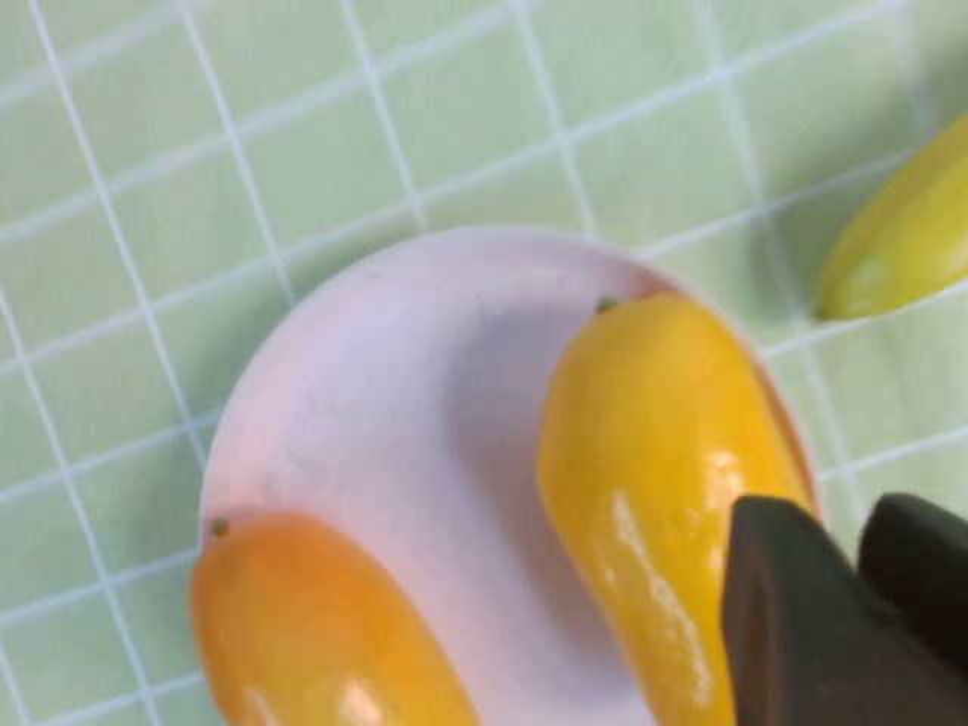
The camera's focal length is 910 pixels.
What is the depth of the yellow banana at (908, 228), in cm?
24.9
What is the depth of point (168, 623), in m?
0.313
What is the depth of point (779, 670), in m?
0.074
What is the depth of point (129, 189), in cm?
30.2
